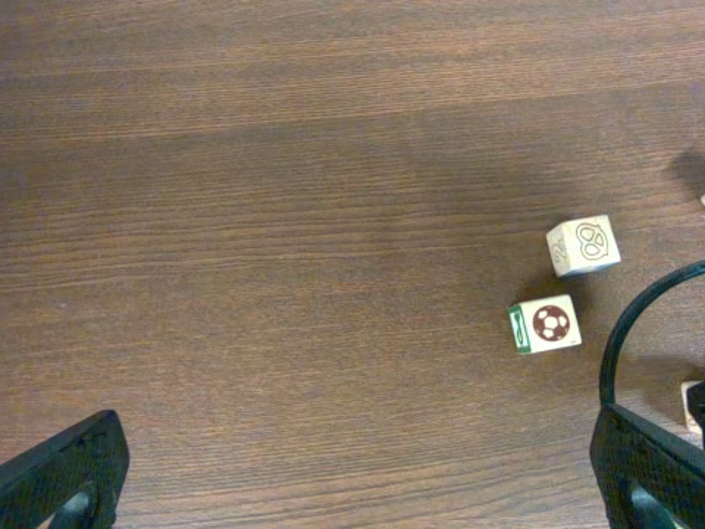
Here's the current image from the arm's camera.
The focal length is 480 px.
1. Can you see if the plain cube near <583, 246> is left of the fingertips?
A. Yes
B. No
B. No
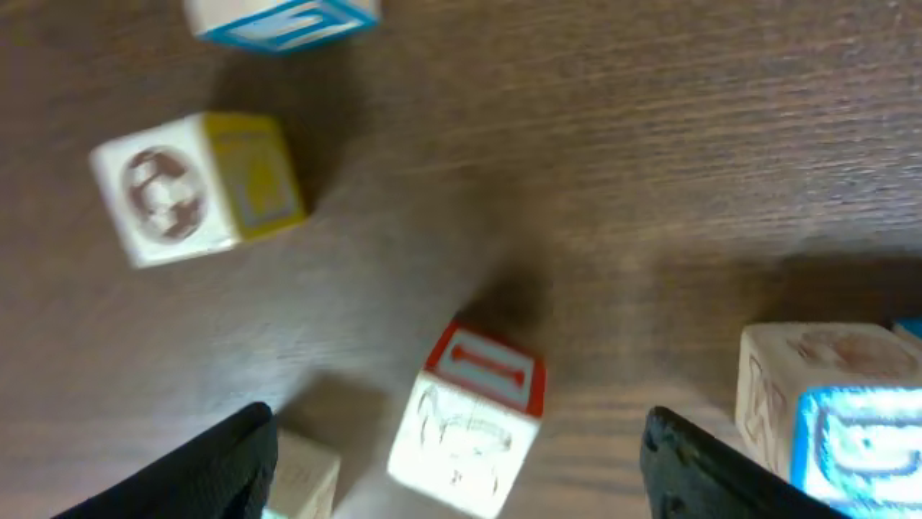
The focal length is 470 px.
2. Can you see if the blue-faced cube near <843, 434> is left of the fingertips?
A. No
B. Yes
A. No
